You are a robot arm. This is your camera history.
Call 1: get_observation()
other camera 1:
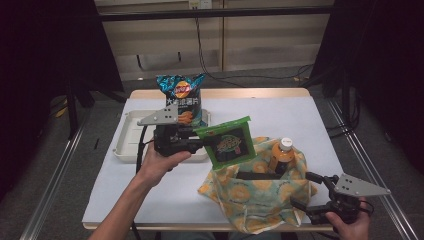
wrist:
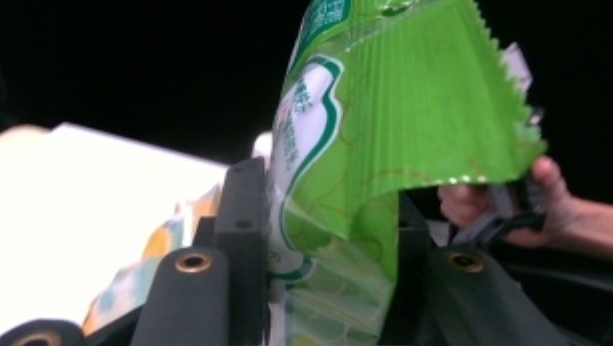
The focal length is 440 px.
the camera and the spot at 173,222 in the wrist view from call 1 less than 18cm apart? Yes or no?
no

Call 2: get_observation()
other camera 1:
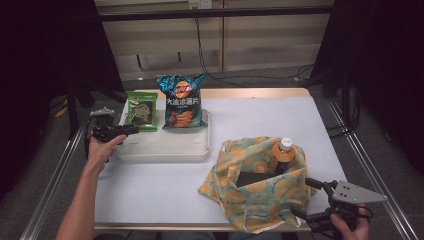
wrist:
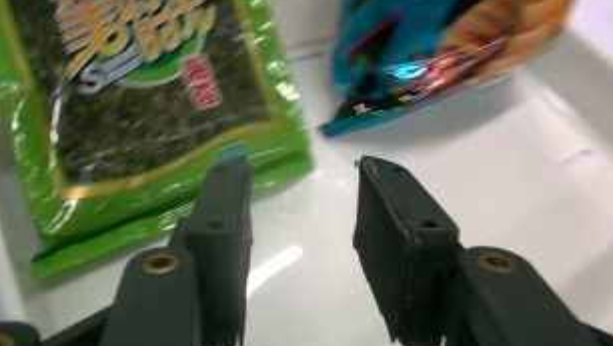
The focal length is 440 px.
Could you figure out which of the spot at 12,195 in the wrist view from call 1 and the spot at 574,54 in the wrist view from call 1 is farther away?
the spot at 574,54 in the wrist view from call 1

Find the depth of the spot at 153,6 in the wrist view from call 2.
15.1cm

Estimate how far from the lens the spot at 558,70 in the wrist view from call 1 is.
116.2cm

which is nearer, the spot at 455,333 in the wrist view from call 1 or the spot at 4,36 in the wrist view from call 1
the spot at 455,333 in the wrist view from call 1

